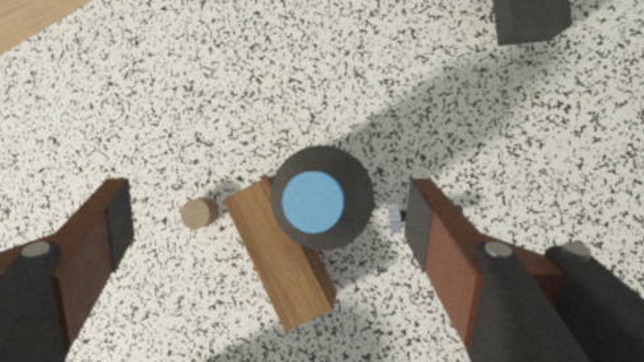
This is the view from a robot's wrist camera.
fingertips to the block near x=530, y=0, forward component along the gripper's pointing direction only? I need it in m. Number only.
0.210
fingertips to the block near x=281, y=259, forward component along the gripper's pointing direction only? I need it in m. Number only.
0.161
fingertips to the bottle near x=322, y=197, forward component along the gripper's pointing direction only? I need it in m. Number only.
0.089
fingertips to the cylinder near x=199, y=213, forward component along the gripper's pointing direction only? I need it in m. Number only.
0.207
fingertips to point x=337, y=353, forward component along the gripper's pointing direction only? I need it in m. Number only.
0.162
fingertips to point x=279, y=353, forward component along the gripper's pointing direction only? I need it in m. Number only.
0.169
